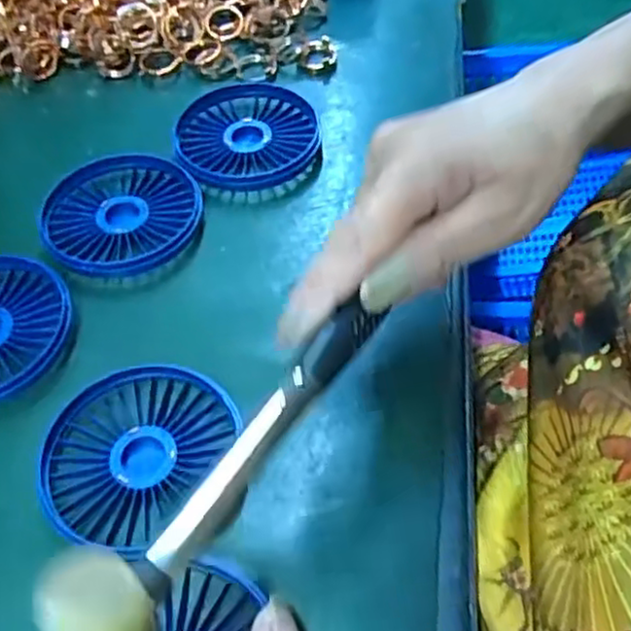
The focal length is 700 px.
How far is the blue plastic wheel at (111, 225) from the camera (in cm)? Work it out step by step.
Opposite edges: (39, 218), (203, 218)
Real size: about 9.0 cm
Size in the image = 203 - 39 = 164 px
Depth = focal length * real size / size in the image = 700 * 9.0 / 164 = 38.4 cm
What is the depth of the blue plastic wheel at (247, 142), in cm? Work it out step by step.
Opposite edges: (174, 142), (321, 142)
Real size: about 8.8 cm
Size in the image = 321 - 174 = 147 px
Depth = focal length * real size / size in the image = 700 * 8.8 / 147 = 41.9 cm
